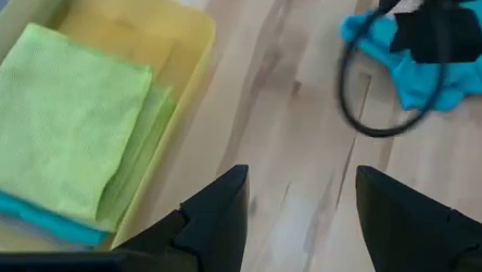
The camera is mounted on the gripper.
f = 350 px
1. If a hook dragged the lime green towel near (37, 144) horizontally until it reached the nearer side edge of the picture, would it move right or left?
left
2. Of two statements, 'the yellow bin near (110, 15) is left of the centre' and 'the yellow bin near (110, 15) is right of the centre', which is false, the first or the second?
the second
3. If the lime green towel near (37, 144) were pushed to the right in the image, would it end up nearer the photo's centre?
yes
